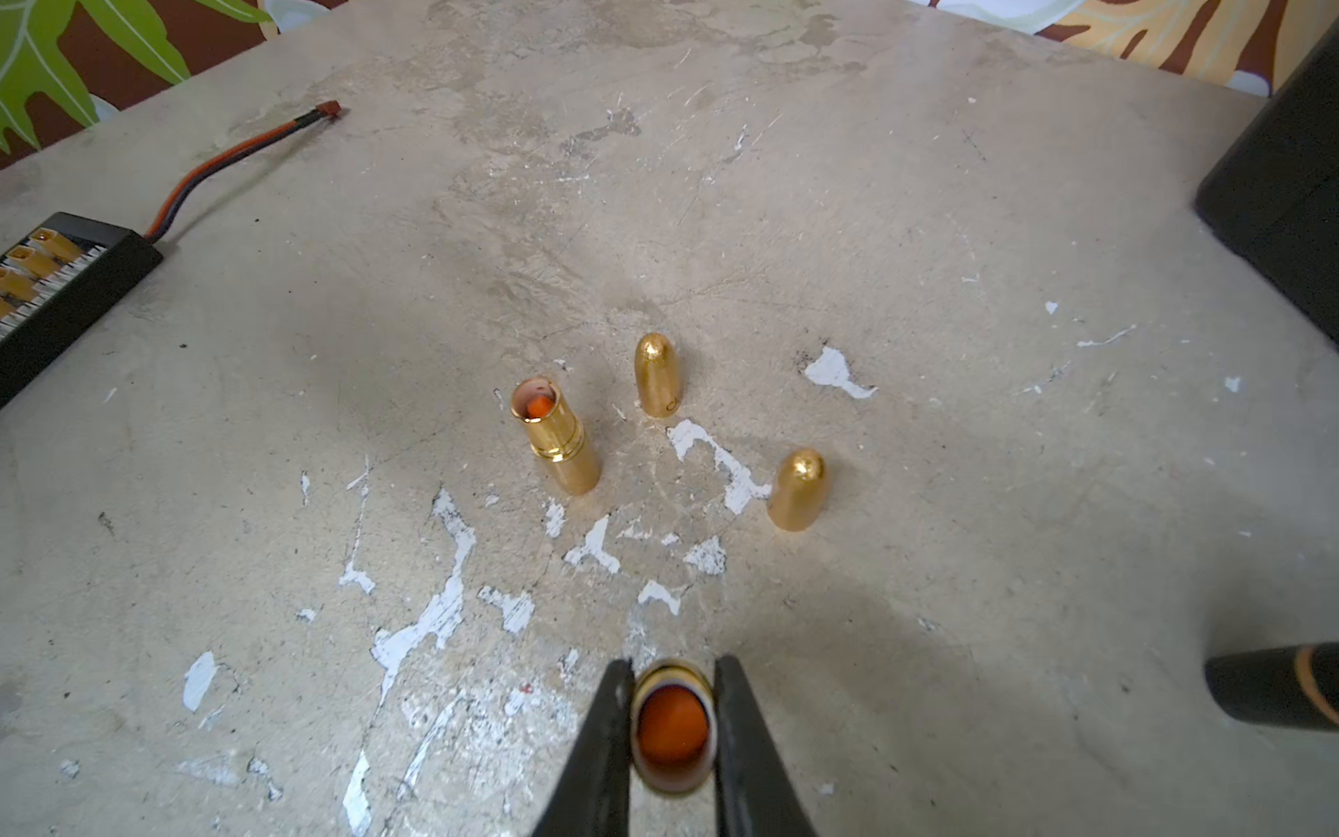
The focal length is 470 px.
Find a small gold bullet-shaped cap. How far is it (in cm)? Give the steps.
Pixel: (802, 483)
Opposite edges: (775, 482), (825, 497)
Size in the image = sqrt((825 - 775)**2 + (497 - 482)**2) = 52 px
Actual size ~ 1.7 cm
Depth = focal length * actual size / size in the image = 470 * 1.7 / 52 = 15.4 cm
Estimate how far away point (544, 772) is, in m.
0.152
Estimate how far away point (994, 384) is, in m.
0.207
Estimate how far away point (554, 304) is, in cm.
24.7
